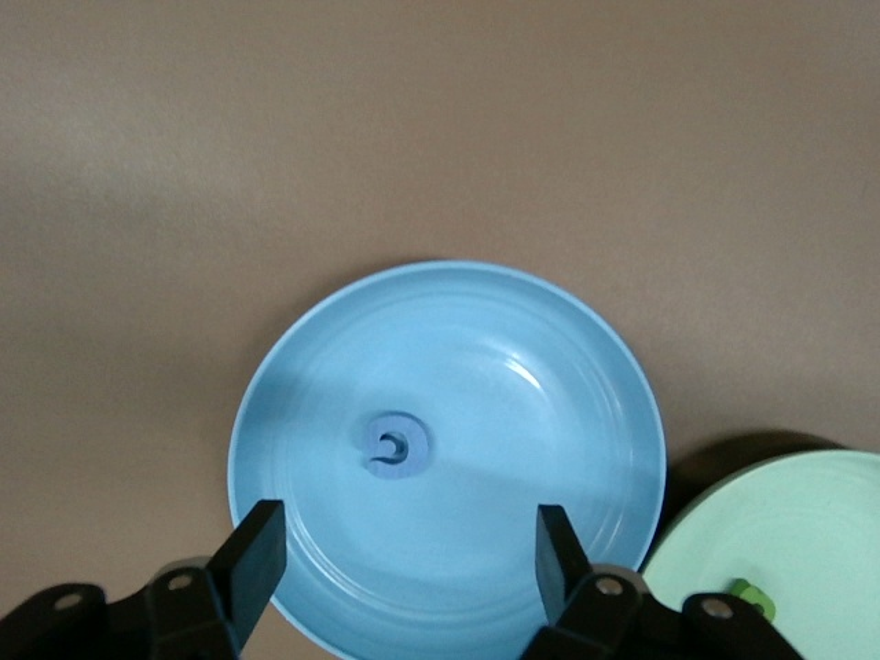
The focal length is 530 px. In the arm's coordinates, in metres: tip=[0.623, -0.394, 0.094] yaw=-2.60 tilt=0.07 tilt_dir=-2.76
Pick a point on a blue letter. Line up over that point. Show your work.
Blue letter: pixel (398, 444)
Going straight down, the gripper lands at: (409, 451)
Error right in the image ≈ -0.006 m
Error up in the image ≈ 0.002 m
Image right, in the arm's axes = (cos(yaw), sin(yaw)) = (cos(-2.60), sin(-2.60)) = (-0.857, -0.516)
Image up, in the arm's axes = (-sin(yaw), cos(yaw)) = (0.516, -0.857)
Move = error right × image right + error up × image up = -0.006 × (-0.857, -0.516) + 0.002 × (0.516, -0.857) = (0.006, 0.001) m
New position = tip + move = (0.623, -0.394) + (0.006, 0.001) = (0.629, -0.393) m
Length of the move = √(0.006² + 0.001²) = 0.006 m
Already lined up (within 0.02 m)? 0.006 < 0.02, so yes
